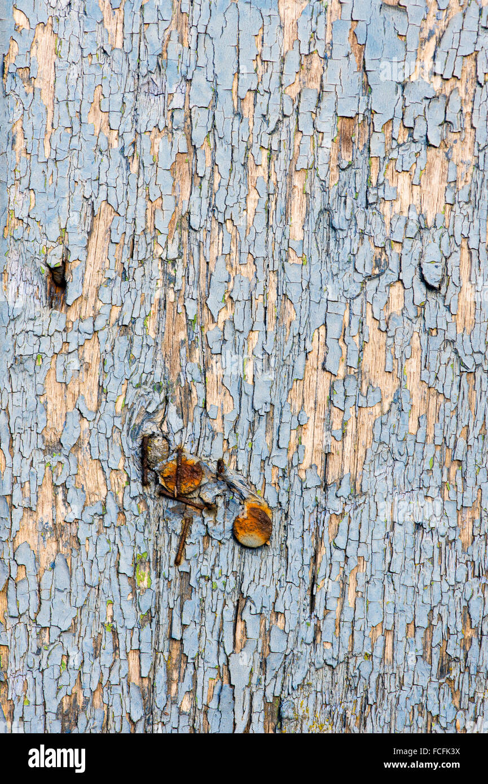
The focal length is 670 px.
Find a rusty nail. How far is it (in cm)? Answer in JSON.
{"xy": [183, 540], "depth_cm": 24.6}
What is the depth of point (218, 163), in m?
0.244
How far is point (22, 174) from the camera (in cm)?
24.5
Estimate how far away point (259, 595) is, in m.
0.249
